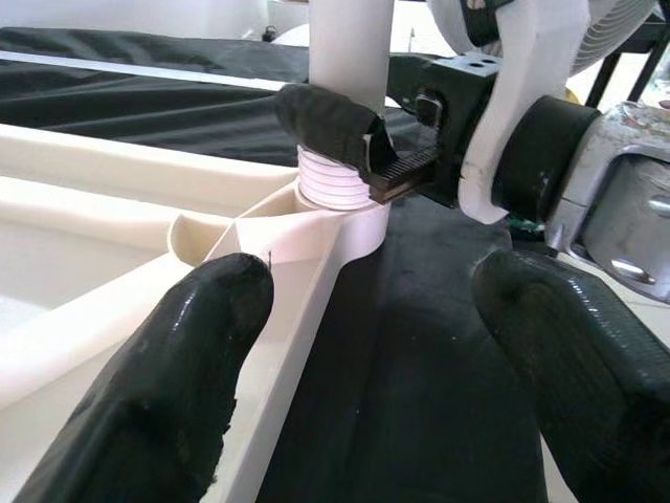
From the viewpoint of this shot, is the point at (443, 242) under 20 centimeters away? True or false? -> False
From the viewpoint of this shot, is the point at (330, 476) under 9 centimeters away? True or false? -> False
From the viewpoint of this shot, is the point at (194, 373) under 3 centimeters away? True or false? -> False
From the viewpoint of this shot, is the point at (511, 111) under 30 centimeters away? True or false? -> True
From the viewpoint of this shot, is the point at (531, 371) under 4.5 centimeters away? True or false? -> False
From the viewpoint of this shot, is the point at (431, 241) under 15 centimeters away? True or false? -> False
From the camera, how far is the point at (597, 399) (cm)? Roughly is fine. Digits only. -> 6
